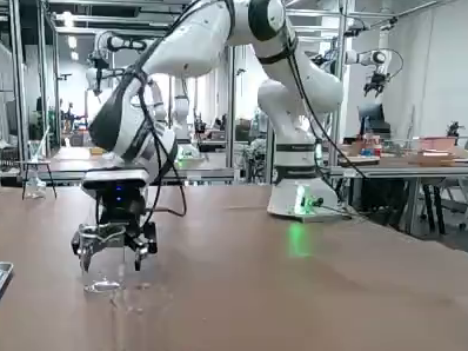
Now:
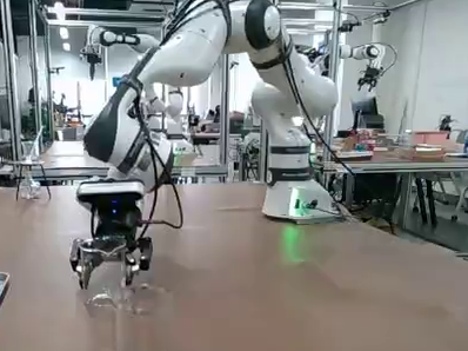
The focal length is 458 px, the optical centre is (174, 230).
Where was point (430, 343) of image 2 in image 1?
[438, 330]
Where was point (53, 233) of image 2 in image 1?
[58, 229]
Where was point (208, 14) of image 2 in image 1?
[212, 6]
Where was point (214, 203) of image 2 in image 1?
[220, 202]
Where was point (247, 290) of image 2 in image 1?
[252, 281]
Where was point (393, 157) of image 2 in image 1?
[400, 162]
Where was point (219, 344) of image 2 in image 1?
[223, 329]
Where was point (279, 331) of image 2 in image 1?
[283, 318]
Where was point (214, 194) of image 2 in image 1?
[220, 195]
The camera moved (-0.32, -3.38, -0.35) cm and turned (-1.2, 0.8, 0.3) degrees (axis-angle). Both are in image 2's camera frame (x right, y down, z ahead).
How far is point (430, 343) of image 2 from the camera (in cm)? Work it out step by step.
In image 1: (438, 330)
Lens distortion: small
Without the rotation = (438, 330) rotated by (1.2, -0.8, -0.3) degrees = (429, 318)
Parallax in y = 318 - 343 = -25 px
Pixels from centre = 318 - 230 = 88 px
Depth = (focal length · move down - pixels from centre · move ahead) / parallax = (458 · (-3.38) - 88 · (-0.35)) / (-25) = (-1548.04 - (-30.8)) / (-25) = -1517.24 / (-25) = 60.7 cm
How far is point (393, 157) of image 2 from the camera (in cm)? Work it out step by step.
In image 1: (400, 162)
Lens distortion: small
Without the rotation = (400, 162) rotated by (1.2, -0.8, -0.3) degrees = (392, 151)
Parallax in y = 151 - 157 = -6 px, too small to triangulate
Depth by eye ≈ 300.6 cm
